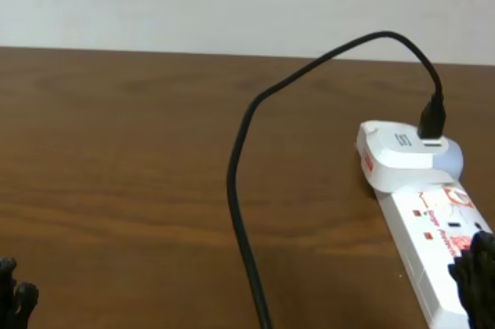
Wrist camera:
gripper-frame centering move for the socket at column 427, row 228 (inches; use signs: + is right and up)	5.5, -4.8
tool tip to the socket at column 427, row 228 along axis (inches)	7.0
